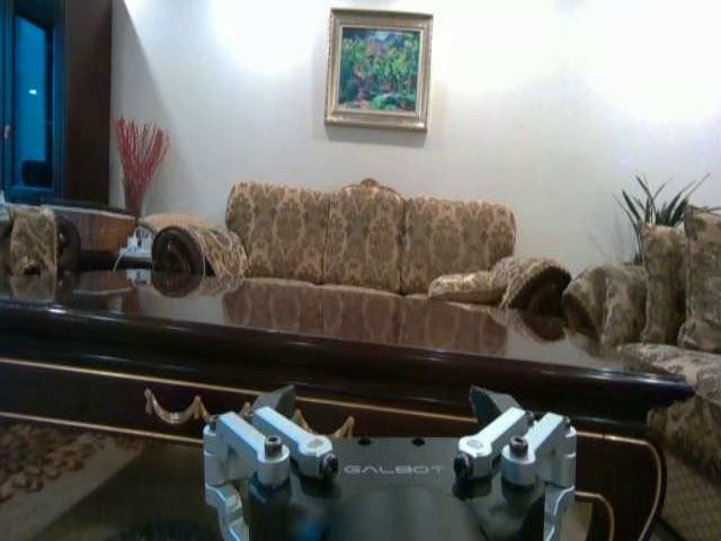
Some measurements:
measured depth of point (461, 51) = 9.3 ft.
point (205, 162) depth beyond point (487, 234) = 1.5 ft.
depth to point (597, 151) = 9.2 ft.
depth to point (41, 351) = 2.7 ft.
distant one of point (101, 221), point (139, 205) = Point (139, 205).
